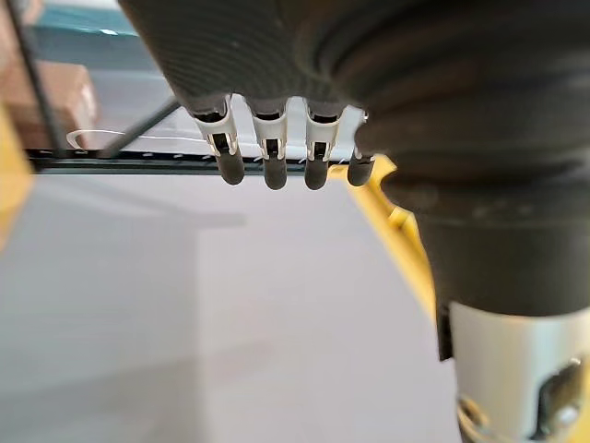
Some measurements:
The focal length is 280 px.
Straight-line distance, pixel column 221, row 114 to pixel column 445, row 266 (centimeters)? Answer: 10
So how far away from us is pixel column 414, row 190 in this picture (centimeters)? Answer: 6
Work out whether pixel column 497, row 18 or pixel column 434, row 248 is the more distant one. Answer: pixel column 434, row 248
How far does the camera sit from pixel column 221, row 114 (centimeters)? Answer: 12
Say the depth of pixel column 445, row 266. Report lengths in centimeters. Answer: 6
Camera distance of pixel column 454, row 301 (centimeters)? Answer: 7
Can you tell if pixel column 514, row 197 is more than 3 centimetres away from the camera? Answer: yep
